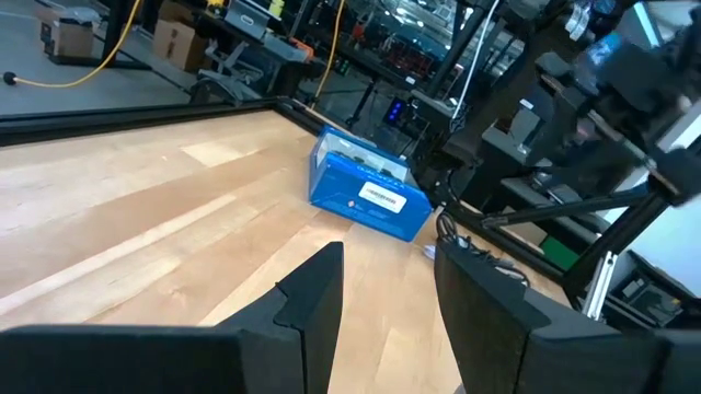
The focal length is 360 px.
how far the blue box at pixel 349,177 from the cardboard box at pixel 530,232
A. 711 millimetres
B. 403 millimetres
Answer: A. 711 millimetres
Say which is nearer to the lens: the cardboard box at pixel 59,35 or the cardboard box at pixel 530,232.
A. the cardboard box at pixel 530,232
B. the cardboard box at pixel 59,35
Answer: A. the cardboard box at pixel 530,232
